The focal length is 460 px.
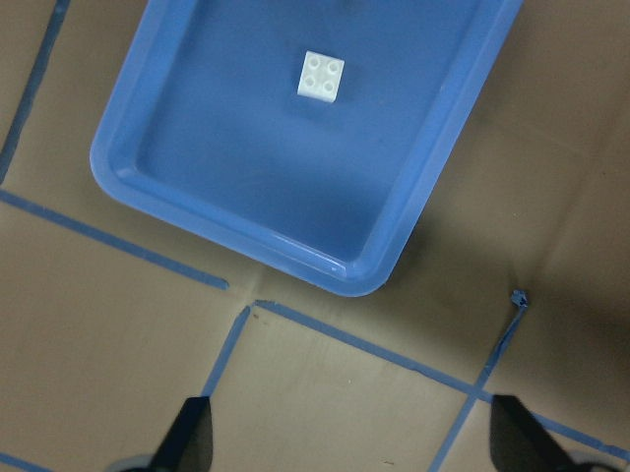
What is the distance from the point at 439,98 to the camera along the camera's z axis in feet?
1.357

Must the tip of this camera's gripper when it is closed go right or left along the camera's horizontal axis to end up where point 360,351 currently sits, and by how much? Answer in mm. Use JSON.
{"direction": "right", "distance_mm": 29}

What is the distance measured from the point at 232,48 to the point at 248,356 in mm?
287

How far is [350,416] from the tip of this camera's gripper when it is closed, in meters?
0.330

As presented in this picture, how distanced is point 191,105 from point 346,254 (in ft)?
0.637

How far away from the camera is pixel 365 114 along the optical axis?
0.413 meters

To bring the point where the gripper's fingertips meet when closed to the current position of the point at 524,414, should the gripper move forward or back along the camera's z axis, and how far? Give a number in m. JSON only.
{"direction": "back", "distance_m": 0.030}

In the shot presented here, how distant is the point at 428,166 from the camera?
39.6 cm

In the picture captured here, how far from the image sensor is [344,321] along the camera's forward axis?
1.467 feet

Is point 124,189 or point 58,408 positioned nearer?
point 124,189

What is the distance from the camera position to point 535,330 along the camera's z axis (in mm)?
461

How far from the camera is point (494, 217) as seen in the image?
1.438ft

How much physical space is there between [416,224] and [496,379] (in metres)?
0.184

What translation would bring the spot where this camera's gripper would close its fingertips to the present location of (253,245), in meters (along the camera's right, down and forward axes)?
(-0.068, -0.050, 0.228)

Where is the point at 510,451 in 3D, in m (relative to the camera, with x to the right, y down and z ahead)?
(0.055, 0.062, 0.130)

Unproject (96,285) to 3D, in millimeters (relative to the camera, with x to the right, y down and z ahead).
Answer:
(-209, 47, 427)

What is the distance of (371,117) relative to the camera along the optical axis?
1.357ft

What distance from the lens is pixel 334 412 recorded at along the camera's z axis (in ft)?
1.518

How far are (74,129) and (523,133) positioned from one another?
0.409 metres

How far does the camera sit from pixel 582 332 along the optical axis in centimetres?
46.4

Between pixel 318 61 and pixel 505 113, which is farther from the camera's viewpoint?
pixel 505 113

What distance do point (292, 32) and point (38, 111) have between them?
9.18 inches

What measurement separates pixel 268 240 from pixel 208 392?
0.552ft

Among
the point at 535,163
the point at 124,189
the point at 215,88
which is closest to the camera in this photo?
the point at 124,189

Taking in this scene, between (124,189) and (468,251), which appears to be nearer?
(124,189)

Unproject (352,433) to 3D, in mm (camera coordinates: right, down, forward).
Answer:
(34, 204, 468)

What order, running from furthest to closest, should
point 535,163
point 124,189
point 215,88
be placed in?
point 535,163 > point 215,88 > point 124,189
